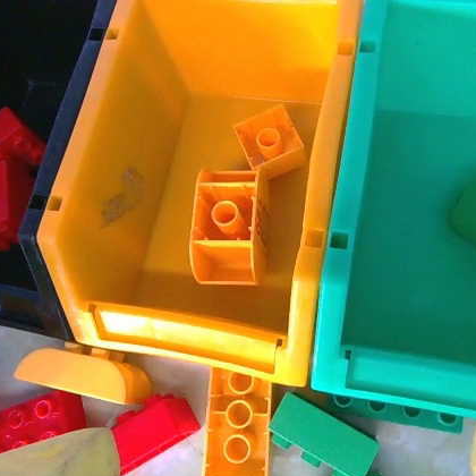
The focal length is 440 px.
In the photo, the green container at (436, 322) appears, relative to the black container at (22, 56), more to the right.
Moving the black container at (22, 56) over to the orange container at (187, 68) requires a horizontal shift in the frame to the right.
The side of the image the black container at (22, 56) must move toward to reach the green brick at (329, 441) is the right.
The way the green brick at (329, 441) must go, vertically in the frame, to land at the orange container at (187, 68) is up.
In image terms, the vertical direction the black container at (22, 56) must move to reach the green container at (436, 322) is down.
